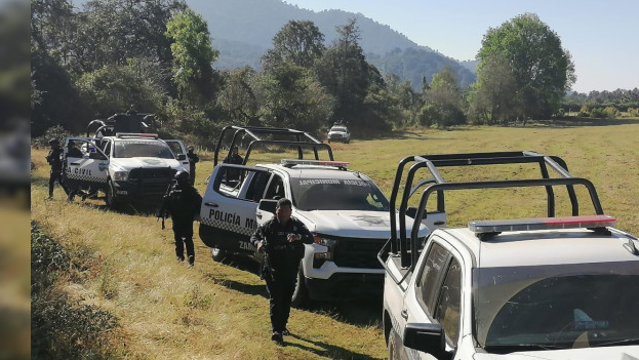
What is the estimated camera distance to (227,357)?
6001mm

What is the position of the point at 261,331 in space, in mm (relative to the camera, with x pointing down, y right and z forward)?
(1677, -644, 7421)

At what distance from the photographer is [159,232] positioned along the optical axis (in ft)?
42.6

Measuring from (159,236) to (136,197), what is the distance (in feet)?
13.0

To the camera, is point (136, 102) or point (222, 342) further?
point (136, 102)

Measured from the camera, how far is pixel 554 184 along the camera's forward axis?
15.8ft

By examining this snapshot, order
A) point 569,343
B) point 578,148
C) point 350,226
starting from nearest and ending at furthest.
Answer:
point 569,343 → point 350,226 → point 578,148

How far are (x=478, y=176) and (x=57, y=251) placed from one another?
17.6 meters

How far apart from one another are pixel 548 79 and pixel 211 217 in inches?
2737

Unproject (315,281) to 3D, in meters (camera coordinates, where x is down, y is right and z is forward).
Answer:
(1.18, -0.05, 7.76)

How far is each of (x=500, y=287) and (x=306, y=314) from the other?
4.54m

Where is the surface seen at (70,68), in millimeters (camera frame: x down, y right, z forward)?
(-9182, -20463, 55840)

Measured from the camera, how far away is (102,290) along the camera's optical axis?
733cm

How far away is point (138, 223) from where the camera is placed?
45.8 feet

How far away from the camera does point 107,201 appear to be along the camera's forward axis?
16888mm

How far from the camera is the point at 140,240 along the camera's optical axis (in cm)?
1133

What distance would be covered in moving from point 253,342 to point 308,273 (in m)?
1.21

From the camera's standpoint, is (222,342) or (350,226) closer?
(222,342)

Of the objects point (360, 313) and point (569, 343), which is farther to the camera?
point (360, 313)

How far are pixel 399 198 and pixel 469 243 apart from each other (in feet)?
43.6

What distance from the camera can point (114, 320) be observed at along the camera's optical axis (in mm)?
5871

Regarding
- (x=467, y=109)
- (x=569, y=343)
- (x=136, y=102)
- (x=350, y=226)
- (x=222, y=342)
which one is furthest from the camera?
(x=467, y=109)

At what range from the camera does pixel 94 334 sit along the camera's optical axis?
211 inches
